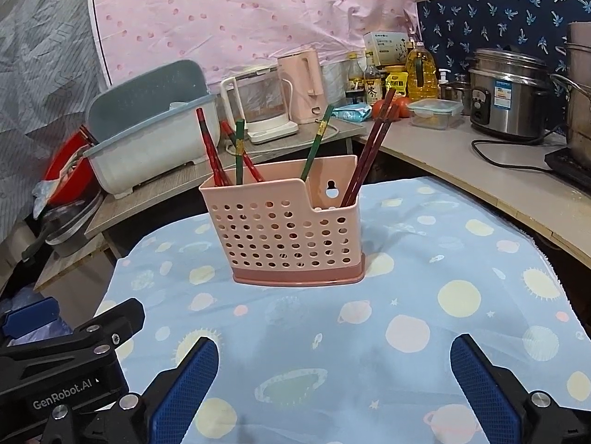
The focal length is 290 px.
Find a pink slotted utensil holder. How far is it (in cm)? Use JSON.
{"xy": [275, 238], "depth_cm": 33.4}
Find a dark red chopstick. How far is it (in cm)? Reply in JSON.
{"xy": [391, 93], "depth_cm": 27.3}
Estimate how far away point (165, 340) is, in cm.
32.0
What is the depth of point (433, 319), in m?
0.302
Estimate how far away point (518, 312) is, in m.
0.286
